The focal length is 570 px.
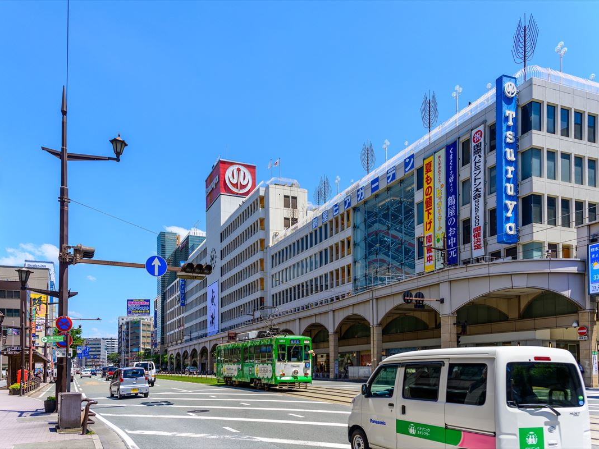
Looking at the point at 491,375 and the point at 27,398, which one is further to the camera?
the point at 27,398

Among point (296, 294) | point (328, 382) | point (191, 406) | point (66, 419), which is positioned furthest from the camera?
point (296, 294)

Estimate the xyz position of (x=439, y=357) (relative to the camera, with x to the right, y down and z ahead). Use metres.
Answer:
(2.20, 2.09, 9.00)

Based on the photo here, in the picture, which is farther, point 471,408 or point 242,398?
point 242,398

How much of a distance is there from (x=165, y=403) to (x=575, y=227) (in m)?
28.2

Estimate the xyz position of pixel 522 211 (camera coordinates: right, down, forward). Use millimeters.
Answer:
(14560, -860, 37632)

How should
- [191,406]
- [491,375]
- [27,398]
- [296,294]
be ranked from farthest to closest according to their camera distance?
[296,294] > [27,398] > [191,406] > [491,375]

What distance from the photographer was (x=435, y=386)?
8.88 metres

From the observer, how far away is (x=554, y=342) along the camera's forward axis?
1529 inches

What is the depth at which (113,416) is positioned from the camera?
21334mm

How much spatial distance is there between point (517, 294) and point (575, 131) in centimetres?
1188

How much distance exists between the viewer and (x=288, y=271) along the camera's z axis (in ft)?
244

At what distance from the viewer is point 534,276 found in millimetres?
33210

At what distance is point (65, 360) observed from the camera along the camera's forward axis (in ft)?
60.5

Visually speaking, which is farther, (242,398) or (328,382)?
(328,382)

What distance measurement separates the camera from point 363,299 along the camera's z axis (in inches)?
1839

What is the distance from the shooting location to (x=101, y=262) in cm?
1935

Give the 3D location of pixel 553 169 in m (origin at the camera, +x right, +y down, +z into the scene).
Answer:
(16.71, -3.63, 37.88)

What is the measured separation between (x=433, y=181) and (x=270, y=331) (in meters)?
17.1

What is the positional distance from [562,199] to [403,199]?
1418 centimetres

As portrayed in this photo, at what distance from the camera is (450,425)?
845 cm

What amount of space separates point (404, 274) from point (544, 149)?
51.8 ft

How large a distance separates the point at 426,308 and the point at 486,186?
1217 centimetres
